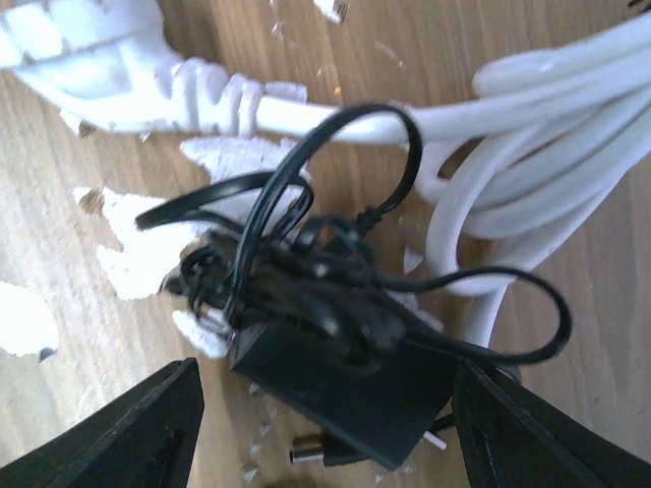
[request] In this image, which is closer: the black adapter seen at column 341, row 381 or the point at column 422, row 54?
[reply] the black adapter seen at column 341, row 381
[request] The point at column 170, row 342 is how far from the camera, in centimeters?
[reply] 10.9 centimeters
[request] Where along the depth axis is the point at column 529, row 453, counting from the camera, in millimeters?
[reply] 63 millimeters
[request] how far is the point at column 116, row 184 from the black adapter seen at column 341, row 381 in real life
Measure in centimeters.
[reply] 7.5 centimeters
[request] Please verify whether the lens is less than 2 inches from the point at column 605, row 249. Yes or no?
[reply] no
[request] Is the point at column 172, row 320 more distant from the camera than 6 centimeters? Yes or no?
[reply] yes
